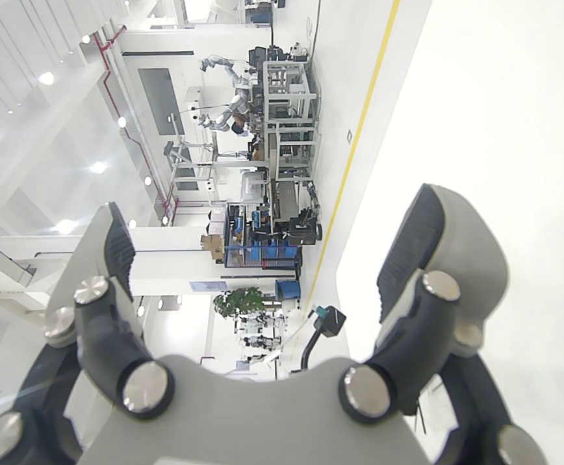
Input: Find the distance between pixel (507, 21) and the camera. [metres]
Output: 0.286 metres
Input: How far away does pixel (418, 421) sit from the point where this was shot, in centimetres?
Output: 55.5 centimetres
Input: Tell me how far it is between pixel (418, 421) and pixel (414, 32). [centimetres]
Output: 191.4 centimetres
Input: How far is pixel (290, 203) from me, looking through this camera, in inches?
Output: 184.4 inches
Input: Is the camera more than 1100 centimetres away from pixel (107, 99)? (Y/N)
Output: N
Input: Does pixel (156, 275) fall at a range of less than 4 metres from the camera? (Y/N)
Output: N
